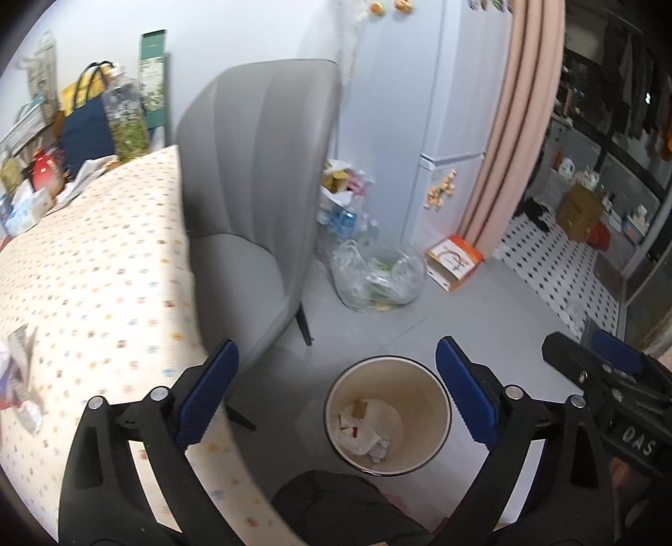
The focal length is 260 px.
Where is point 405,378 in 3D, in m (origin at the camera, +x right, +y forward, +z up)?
(0.153, 0.519, -0.242)

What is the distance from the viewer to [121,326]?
153mm

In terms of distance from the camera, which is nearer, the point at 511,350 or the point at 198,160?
the point at 198,160

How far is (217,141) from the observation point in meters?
0.542

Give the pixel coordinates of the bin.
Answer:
(442,392)

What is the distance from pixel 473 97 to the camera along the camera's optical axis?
656 millimetres

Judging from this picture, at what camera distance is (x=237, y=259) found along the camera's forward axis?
2.028 ft

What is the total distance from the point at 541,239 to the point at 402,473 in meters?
1.965

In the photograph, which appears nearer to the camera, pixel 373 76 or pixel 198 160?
pixel 198 160

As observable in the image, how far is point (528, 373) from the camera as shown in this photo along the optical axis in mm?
838

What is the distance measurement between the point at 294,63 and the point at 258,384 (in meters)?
0.954

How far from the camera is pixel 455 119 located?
682 mm

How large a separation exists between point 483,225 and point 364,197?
62.7 centimetres

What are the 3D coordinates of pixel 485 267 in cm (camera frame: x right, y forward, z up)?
(82.9, 126.3, 0.6)

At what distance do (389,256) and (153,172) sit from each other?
795 mm

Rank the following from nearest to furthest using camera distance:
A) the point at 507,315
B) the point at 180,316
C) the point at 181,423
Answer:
the point at 181,423 → the point at 180,316 → the point at 507,315

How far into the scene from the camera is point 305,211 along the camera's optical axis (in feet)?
1.401

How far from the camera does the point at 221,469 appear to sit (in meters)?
0.109
